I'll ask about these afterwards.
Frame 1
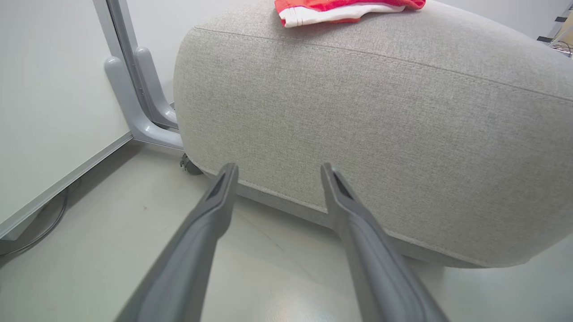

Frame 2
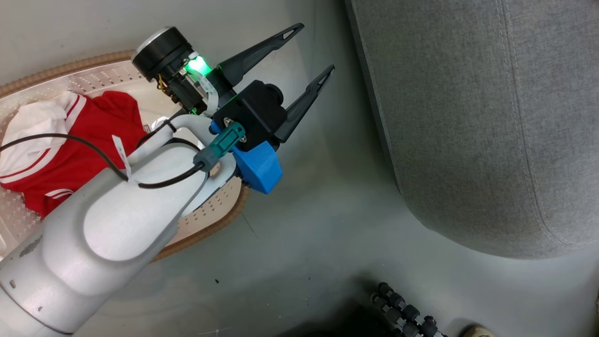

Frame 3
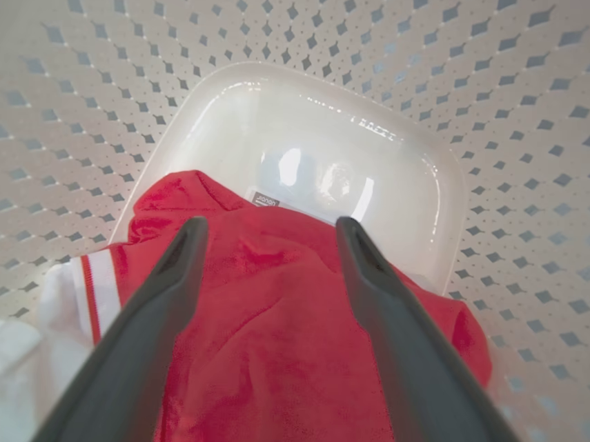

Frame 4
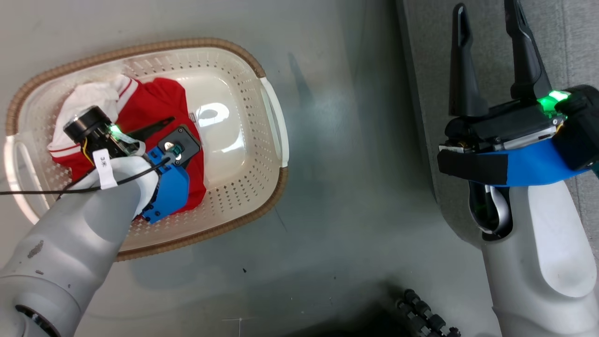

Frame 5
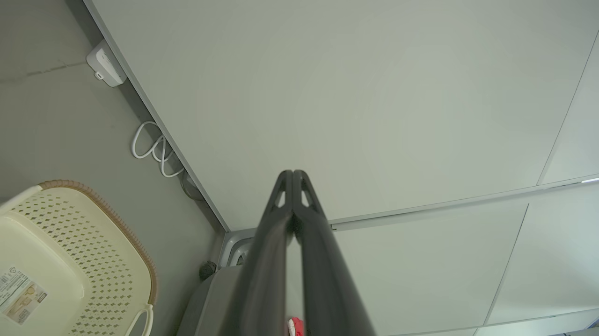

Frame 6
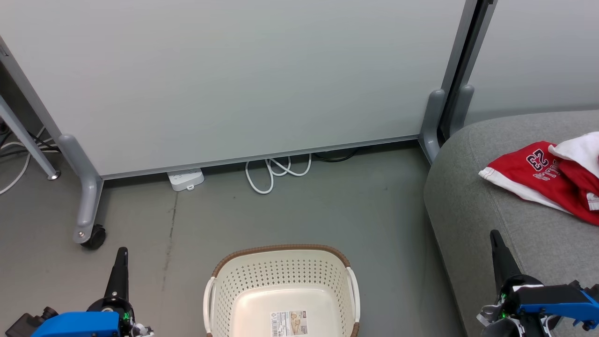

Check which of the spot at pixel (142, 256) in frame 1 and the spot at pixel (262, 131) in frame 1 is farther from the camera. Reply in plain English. Depth comparison of the spot at pixel (142, 256) in frame 1 and the spot at pixel (262, 131) in frame 1: the farther is the spot at pixel (142, 256) in frame 1.
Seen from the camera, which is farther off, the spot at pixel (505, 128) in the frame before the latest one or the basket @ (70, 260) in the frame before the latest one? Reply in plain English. Between the spot at pixel (505, 128) in the frame before the latest one and the basket @ (70, 260) in the frame before the latest one, the greater distance from the camera belongs to the spot at pixel (505, 128) in the frame before the latest one.
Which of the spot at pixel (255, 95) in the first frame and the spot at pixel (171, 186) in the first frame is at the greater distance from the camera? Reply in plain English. Of the spot at pixel (255, 95) in the first frame and the spot at pixel (171, 186) in the first frame, the one with the larger depth is the spot at pixel (171, 186) in the first frame.
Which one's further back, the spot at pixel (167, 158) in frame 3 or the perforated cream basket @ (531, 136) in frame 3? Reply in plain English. Comparing the spot at pixel (167, 158) in frame 3 with the perforated cream basket @ (531, 136) in frame 3, the object at greater depth is the spot at pixel (167, 158) in frame 3.
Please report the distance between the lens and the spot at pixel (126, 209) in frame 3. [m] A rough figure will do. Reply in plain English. The spot at pixel (126, 209) in frame 3 has a depth from the camera of 0.19 meters.
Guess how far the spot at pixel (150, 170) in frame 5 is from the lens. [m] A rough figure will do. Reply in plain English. The spot at pixel (150, 170) in frame 5 appears at a camera distance of 0.69 meters.
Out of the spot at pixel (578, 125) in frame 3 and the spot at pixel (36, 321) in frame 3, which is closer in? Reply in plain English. For the spot at pixel (578, 125) in frame 3 versus the spot at pixel (36, 321) in frame 3, closer to the camera is the spot at pixel (578, 125) in frame 3.
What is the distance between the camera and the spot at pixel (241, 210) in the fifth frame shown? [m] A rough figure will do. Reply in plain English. The spot at pixel (241, 210) in the fifth frame shown appears at a camera distance of 0.87 meters.
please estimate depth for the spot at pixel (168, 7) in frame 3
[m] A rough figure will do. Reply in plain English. The photo places the spot at pixel (168, 7) in frame 3 at a depth of 0.13 meters.
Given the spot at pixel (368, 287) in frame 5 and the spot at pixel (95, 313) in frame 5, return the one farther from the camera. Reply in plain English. Of the spot at pixel (368, 287) in frame 5 and the spot at pixel (95, 313) in frame 5, the one sitting further away is the spot at pixel (368, 287) in frame 5.
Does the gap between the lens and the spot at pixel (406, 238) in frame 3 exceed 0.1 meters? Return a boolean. True
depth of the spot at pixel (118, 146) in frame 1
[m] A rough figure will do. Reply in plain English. The distance between the lens and the spot at pixel (118, 146) in frame 1 is 0.48 meters.
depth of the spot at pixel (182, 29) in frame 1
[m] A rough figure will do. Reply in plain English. The depth of the spot at pixel (182, 29) in frame 1 is 0.57 meters.
